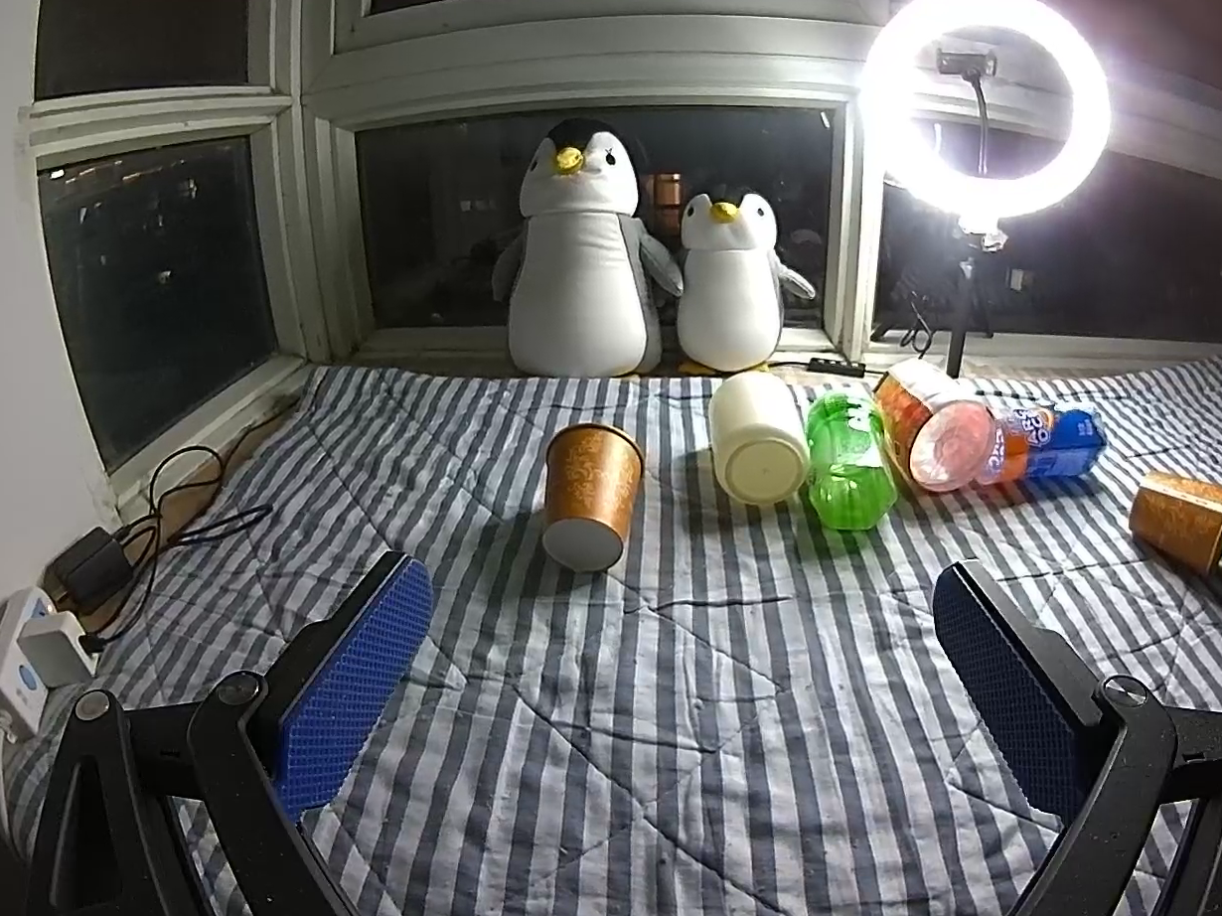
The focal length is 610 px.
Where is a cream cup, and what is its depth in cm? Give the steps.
Position in the image: (758, 438)
Edges: (710, 448), (803, 428)
Span in the image = sqrt((803 - 710)^2 + (448 - 428)^2) = 95 px
Actual span: about 7.2 cm
Depth = focal length * actual span / span in the image = 610 * 7.2 / 95 = 46.2 cm
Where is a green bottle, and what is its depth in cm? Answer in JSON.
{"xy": [846, 460], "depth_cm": 42.3}
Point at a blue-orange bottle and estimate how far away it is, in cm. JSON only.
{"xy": [1043, 443], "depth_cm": 45.4}
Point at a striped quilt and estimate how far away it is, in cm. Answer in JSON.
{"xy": [681, 693], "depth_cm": 30.2}
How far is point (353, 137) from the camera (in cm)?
72.0
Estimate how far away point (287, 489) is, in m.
0.46
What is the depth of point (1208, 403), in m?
0.58
